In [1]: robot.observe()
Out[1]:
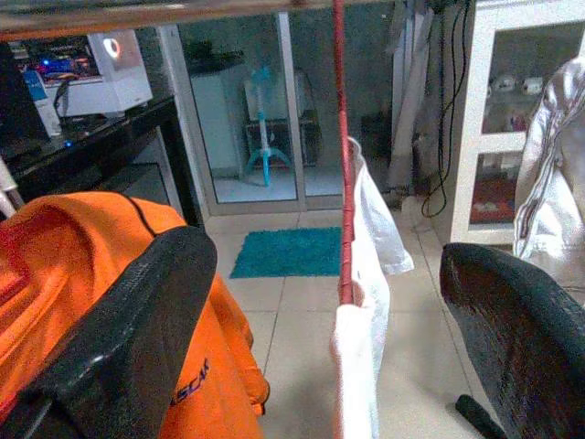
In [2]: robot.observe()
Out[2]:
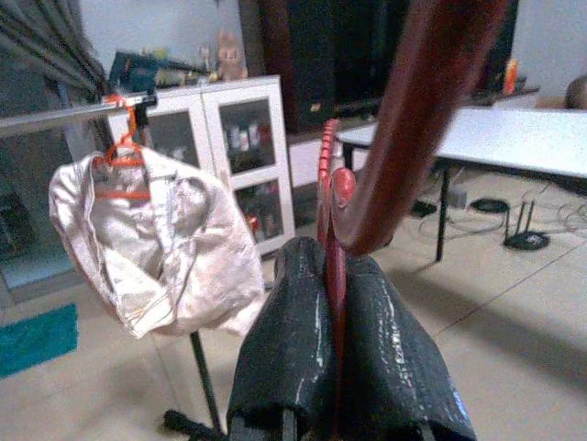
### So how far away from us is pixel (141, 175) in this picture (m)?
0.643

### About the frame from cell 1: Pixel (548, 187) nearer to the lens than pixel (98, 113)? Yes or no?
Yes

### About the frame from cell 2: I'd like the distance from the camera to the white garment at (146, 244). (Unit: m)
0.652

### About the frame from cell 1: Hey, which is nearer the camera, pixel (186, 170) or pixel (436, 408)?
pixel (436, 408)

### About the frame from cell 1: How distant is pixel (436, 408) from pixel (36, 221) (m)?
0.929

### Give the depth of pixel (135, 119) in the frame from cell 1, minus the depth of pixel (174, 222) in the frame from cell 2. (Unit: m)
0.371

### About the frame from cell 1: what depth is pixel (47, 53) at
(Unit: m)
0.927

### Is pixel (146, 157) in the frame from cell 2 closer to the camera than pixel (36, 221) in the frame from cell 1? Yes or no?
No

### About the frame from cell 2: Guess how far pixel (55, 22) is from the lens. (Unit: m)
1.313

